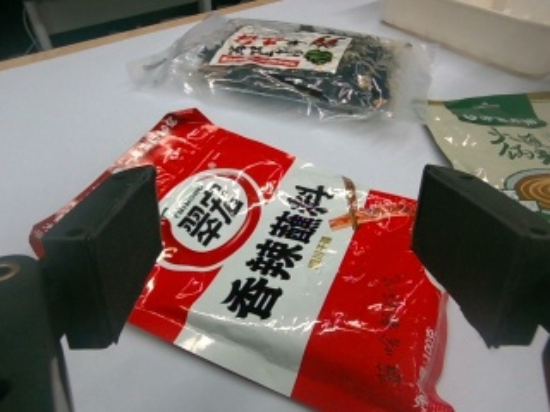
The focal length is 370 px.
Input: camera to the white divided tray @ (502, 33) distance pls
Answer in inches.
Output: 14.9 inches
Input: camera to the spot at pixel (523, 323) distance pls
Answer in inches.
Output: 3.1 inches
Input: camera to the red sauce packet @ (287, 284) distance pls
Answer in inches.
Output: 7.4 inches
Input: camera to the spot at pixel (279, 48) distance pls
Answer in inches.
Output: 14.2 inches
Input: camera to the spot at pixel (432, 249) distance pls
Answer in inches.
Output: 4.0 inches
Input: camera to the spot at pixel (404, 43) distance pls
Answer in inches.
Output: 16.0 inches
Input: What is the range offset of the spot at pixel (480, 146) behind the spot at pixel (143, 357)? Answer in inches.
Output: 4.6 inches
